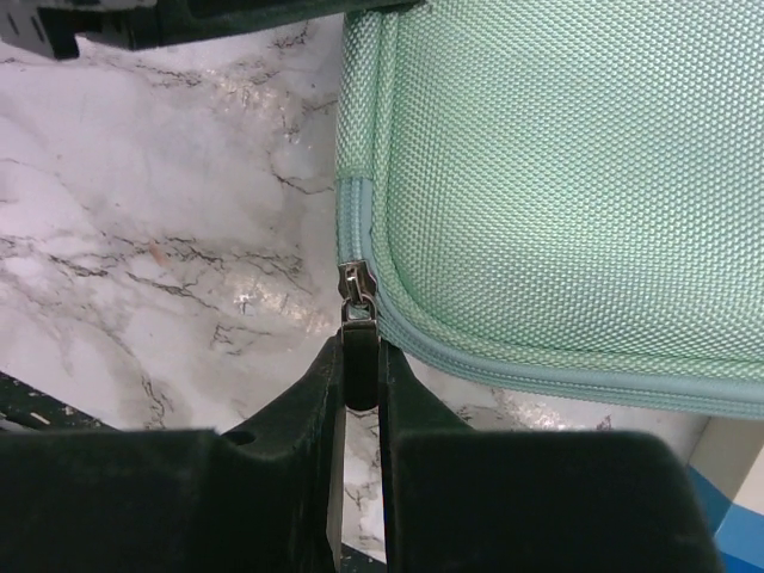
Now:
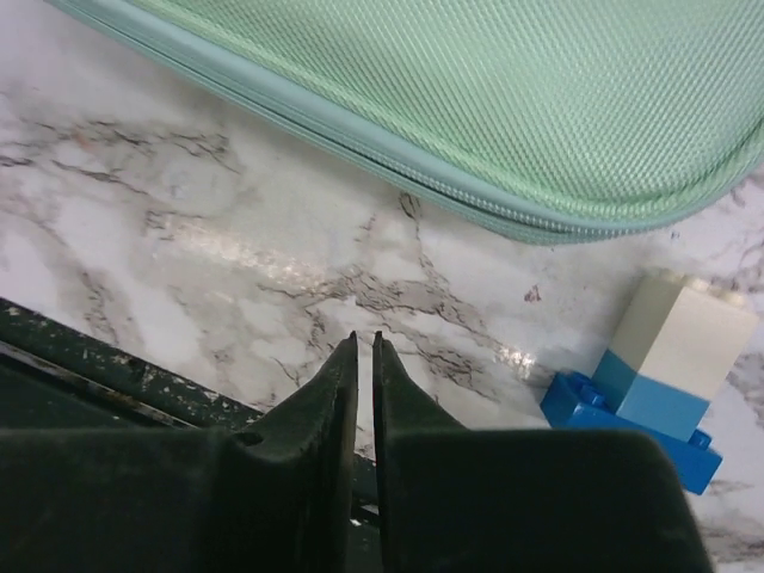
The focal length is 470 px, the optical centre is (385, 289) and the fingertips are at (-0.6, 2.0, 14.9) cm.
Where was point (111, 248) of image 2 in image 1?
[177, 360]
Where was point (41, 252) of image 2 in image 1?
[106, 359]
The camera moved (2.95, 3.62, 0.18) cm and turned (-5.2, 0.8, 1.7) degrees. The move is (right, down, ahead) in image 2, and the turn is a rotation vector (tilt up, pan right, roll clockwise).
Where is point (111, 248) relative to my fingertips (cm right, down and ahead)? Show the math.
Same point in image 1: (177, 360)
Lens distortion: small
Corrected for the turn = (177, 360) rotated by (5.2, -0.8, -1.7) degrees = (173, 323)
Disparity in y = 323 - 248 = 75 px
Pixels from centre = 323 - 289 = 34 px
Depth = (focal length × move down - pixels from centre × move ahead) / disparity = (470 × 3.62 - 34 × 0.18) / 75 = (1701.4 - 6.12) / 75 = 1695.28 / 75 = 22.6 cm
Right of the camera ≈ -13.4 cm
Down from the camera ≈ -1.9 cm
Offset = (right, down, depth) - fingertips = (-13.4, -1.9, 22.6) - (-0.6, 2.0, 14.9) = (-12.8, -3.9, 7.7) cm
Between the fingers? no
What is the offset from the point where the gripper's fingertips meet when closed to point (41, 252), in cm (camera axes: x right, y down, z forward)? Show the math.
Same point in image 1: (106, 359)
Lens distortion: small
Corrected for the turn = (106, 359) rotated by (5.2, -0.8, -1.7) degrees = (102, 325)
Disparity in y = 325 - 252 = 73 px
Pixels from centre = 325 - 289 = 36 px
Depth = (focal length × move down - pixels from centre × move ahead) / disparity = (470 × 3.62 - 36 × 0.18) / 73 = (1701.4 - 6.48) / 73 = 1694.92 / 73 = 23.2 cm
Right of the camera ≈ -17.2 cm
Down from the camera ≈ -1.8 cm
Offset = (right, down, depth) - fingertips = (-17.2, -1.8, 23.2) - (-0.6, 2.0, 14.9) = (-16.6, -3.8, 8.3) cm
Between the fingers? no
